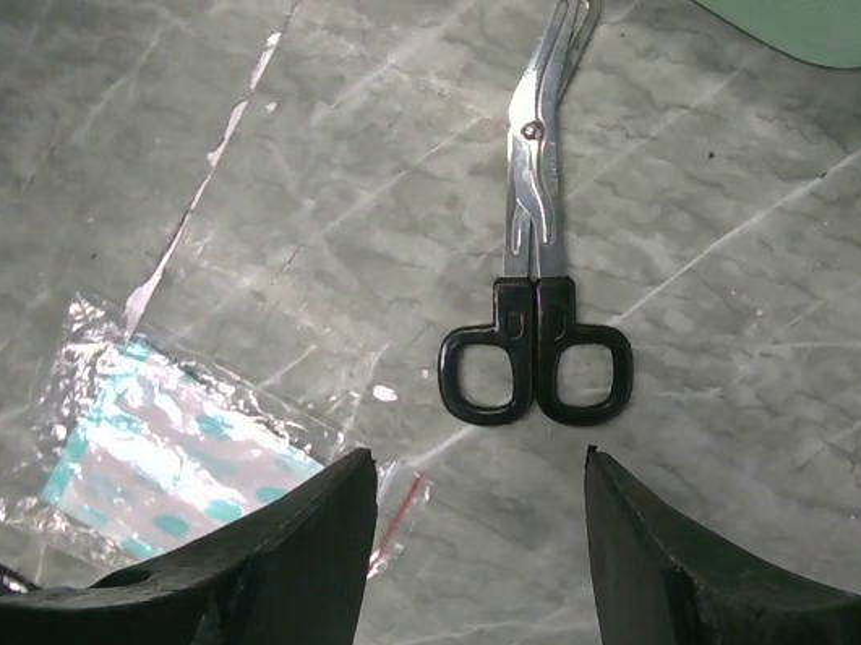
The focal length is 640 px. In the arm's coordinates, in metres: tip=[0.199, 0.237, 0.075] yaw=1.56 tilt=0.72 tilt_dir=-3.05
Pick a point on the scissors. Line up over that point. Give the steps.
Scissors: pixel (534, 328)
Spot straight below the gripper: (503, 412)
Gap right in the image ~ 0.010 m
Gap up in the image ~ 0.027 m
Image right, in the arm's axes = (cos(yaw), sin(yaw)) = (cos(1.56), sin(1.56)) = (0.011, 1.000)
Image up, in the arm's axes = (-sin(yaw), cos(yaw)) = (-1.000, 0.011)
Move = gap right * image right + gap up * image up = 0.010 * (0.011, 1.000) + 0.027 * (-1.000, 0.011) = (-0.027, 0.010) m
Target = tip + move = (0.199, 0.237) + (-0.027, 0.010) = (0.172, 0.247) m
Length of the move = sqrt((-0.027)**2 + 0.010**2) = 0.029 m
Lined up before the move (within 0.02 m)? 0.029 >= 0.02, so no
